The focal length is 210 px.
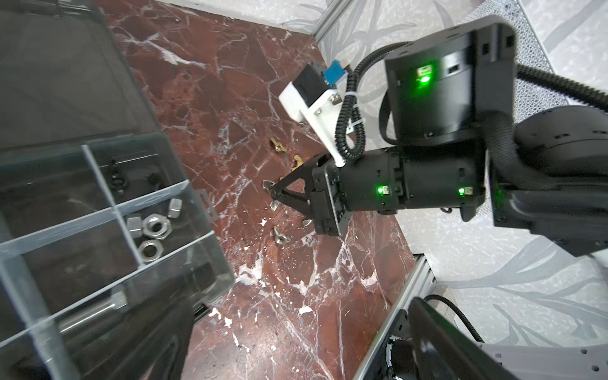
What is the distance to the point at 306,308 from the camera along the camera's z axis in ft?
1.21

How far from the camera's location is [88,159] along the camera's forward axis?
20.5 cm

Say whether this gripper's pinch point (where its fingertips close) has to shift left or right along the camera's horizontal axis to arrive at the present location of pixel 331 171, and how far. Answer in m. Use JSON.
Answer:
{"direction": "right", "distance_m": 0.026}

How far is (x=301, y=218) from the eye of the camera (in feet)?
1.37

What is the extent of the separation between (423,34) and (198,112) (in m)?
0.54

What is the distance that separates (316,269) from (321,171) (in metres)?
0.27

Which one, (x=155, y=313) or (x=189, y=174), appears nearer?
(x=155, y=313)

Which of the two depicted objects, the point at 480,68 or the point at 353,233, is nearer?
the point at 480,68

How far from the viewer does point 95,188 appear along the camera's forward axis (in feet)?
0.80

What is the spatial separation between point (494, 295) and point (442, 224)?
214 millimetres

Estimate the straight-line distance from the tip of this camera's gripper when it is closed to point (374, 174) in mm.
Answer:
131

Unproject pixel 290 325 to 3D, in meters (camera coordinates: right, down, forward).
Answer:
(-0.019, 0.205, 0.343)

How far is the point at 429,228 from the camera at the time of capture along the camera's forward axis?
635 mm

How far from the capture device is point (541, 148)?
13.7cm

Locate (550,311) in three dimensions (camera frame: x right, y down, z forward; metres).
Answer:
(0.594, 0.275, 0.510)

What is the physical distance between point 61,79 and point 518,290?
0.95 meters

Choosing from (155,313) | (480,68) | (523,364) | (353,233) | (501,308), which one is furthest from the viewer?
(501,308)

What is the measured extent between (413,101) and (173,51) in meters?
0.39

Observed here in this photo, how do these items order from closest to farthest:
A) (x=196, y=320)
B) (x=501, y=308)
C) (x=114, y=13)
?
(x=196, y=320) → (x=114, y=13) → (x=501, y=308)

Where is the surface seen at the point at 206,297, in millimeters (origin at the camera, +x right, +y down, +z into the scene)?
(-109, 115, 242)

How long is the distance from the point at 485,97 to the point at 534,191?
0.06 metres

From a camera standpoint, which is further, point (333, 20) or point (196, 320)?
point (333, 20)

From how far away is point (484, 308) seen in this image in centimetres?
60.1

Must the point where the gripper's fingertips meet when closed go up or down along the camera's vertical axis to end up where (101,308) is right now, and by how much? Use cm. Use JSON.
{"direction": "down", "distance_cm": 5.8}

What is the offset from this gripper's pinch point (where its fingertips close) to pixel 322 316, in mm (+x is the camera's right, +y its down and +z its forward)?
(35, 164, 289)

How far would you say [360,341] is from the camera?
1.380 feet

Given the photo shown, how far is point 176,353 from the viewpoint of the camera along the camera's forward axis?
8.1 cm
